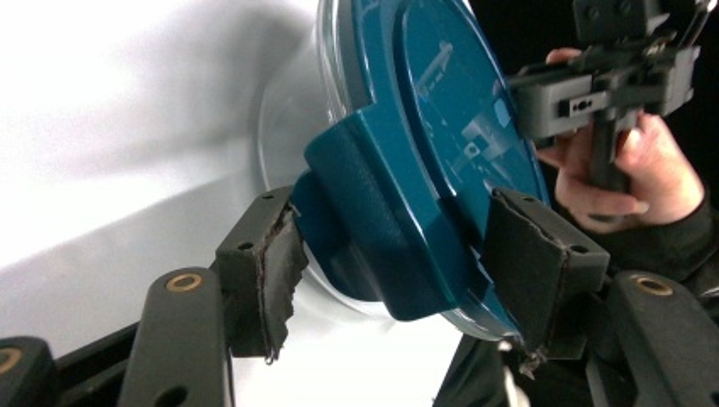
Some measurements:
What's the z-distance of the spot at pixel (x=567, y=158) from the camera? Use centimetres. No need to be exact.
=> ~26 centimetres.
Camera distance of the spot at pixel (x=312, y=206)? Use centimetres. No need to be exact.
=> ~9 centimetres.
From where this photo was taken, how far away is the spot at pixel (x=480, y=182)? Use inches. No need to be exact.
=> ~4 inches.
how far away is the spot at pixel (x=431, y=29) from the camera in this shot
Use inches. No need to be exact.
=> ~5 inches.
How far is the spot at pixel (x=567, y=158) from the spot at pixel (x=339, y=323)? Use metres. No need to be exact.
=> ~0.21 metres.
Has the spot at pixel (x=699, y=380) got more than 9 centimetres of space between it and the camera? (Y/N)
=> N.
